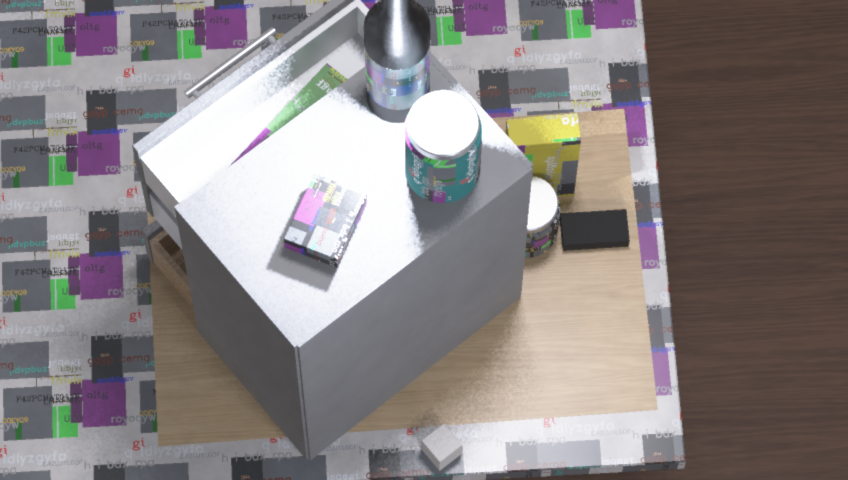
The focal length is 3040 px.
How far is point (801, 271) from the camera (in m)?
4.846
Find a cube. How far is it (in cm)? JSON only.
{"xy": [441, 446], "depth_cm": 386.1}
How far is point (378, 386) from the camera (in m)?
3.844
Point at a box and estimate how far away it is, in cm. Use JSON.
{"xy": [325, 220], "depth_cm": 352.7}
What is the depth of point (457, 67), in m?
4.101
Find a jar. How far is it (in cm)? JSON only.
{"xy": [442, 147], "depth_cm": 344.4}
